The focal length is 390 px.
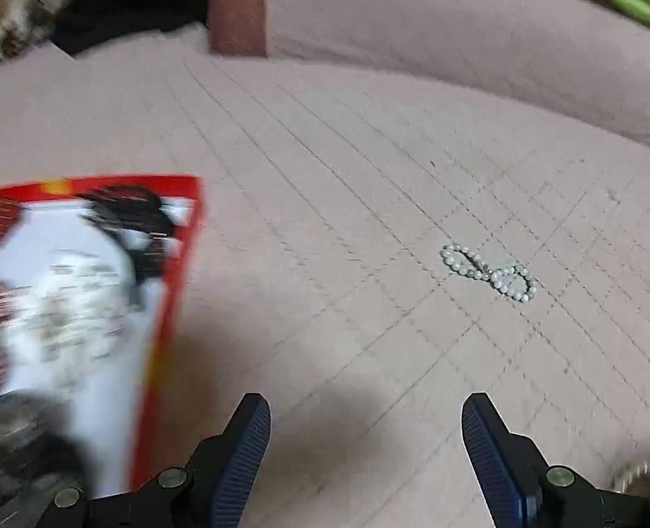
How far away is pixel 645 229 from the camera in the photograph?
0.937 ft

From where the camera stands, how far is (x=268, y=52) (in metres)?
0.457

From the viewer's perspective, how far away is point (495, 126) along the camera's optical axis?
36.4cm

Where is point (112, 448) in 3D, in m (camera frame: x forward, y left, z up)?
(0.166, 0.117, -0.094)

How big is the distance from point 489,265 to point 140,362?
0.235 meters

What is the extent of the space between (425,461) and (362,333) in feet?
0.266

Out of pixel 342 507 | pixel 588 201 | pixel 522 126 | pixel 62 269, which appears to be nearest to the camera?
pixel 342 507

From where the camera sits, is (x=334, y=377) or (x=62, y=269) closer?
(x=334, y=377)

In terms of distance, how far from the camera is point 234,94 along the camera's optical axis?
38.1 centimetres

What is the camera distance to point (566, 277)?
250 mm

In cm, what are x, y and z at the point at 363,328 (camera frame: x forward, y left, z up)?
(22.3, -2.2, -3.8)

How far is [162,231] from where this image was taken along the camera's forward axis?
0.240m

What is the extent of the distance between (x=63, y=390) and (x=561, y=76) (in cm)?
60.7

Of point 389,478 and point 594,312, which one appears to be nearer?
point 389,478

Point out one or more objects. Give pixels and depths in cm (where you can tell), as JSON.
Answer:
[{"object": "small pearl bracelet", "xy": [485, 273]}, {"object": "red-rimmed box", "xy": [44, 333], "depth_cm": 20.1}]

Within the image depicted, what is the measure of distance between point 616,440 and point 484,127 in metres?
0.317

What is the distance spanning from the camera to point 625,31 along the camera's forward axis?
1.103 ft

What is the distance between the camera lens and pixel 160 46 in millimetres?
455
